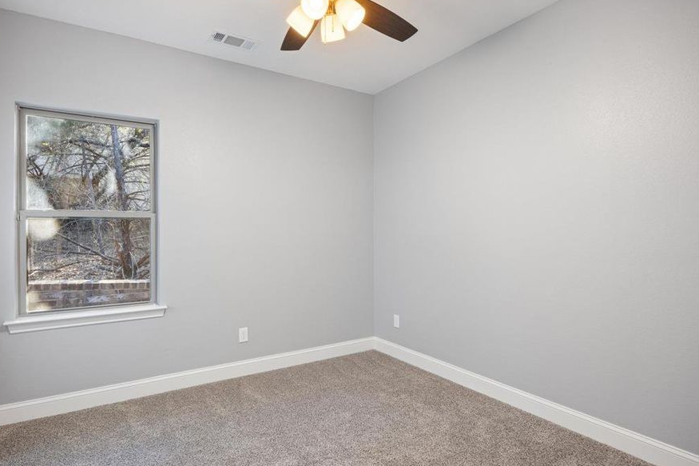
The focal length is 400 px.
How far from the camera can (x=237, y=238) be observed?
3323 mm

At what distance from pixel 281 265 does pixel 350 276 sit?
2.47ft

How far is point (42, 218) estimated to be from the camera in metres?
2.68

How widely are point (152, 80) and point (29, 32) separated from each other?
0.73 metres

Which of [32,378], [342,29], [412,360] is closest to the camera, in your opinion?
[342,29]

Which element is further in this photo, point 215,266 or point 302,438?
point 215,266

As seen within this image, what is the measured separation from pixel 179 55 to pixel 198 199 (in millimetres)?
1105

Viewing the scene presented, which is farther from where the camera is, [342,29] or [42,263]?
[42,263]

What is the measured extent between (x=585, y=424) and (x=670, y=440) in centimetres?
41

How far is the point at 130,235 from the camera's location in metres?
3.00

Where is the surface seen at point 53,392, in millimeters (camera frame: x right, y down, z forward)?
(-1965, 1057, 2627)

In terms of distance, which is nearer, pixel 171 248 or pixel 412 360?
pixel 171 248

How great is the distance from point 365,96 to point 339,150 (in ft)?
2.17

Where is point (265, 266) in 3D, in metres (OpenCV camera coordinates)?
(-0.74, 0.30, 3.47)

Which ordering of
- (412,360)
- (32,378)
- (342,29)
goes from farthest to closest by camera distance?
(412,360) → (32,378) → (342,29)

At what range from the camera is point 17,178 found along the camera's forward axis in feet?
8.50

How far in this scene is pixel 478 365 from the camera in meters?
3.01

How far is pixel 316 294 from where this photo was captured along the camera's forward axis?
3751 millimetres

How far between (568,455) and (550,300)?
34.2 inches

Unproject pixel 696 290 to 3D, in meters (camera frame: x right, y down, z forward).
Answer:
(1.67, 0.28, 1.91)

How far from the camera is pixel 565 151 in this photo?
2.43 metres

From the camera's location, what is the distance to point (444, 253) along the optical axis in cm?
330

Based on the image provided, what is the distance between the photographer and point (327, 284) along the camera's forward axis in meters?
3.82
